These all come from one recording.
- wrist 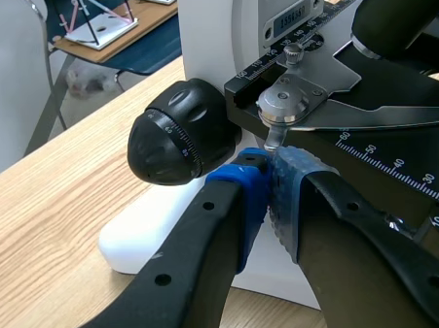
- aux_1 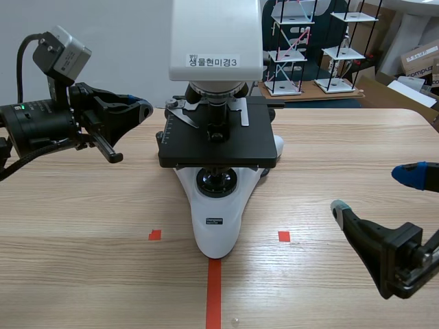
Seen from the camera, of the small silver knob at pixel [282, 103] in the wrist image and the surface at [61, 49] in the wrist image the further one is the surface at [61, 49] in the wrist image.
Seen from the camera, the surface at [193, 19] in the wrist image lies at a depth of 19 cm.
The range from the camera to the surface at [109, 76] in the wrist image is 147 cm.
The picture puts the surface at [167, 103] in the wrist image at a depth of 20 cm.
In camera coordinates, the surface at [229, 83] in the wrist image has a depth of 16 cm.
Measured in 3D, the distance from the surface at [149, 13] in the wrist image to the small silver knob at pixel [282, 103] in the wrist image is 111 cm.
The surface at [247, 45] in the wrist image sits 18 cm from the camera.
